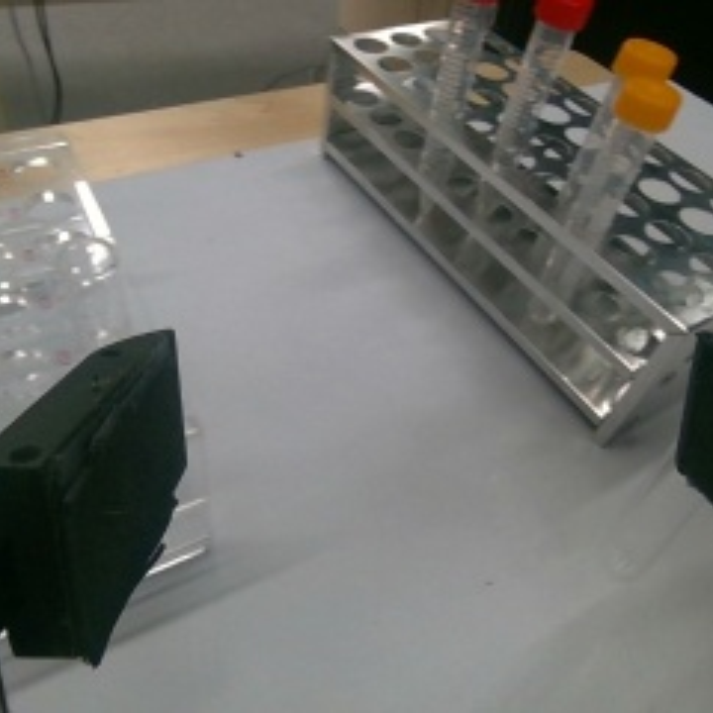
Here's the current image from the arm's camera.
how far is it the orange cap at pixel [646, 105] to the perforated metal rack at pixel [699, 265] 6.8 cm
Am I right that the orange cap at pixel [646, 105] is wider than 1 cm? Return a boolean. true
